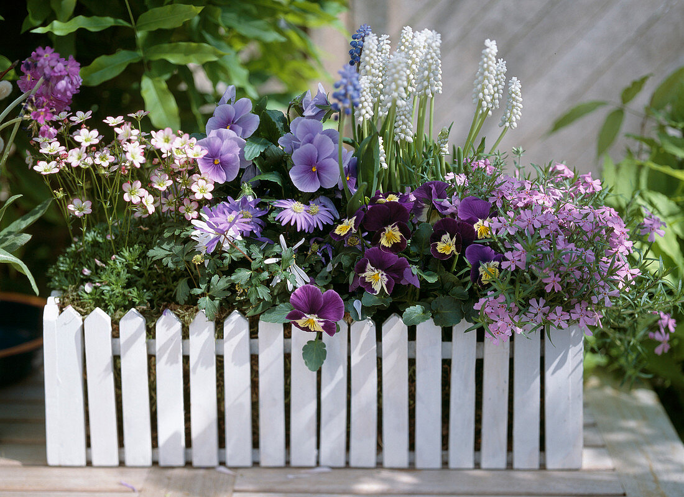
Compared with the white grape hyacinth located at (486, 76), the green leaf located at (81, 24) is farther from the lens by 114 millimeters.
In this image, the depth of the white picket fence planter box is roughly 730 millimeters.
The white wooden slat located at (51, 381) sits 726 millimeters from the camera.
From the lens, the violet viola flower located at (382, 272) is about 684 millimeters away.
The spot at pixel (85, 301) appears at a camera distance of 736 millimeters.
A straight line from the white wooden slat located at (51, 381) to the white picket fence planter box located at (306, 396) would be 243 millimeters long.
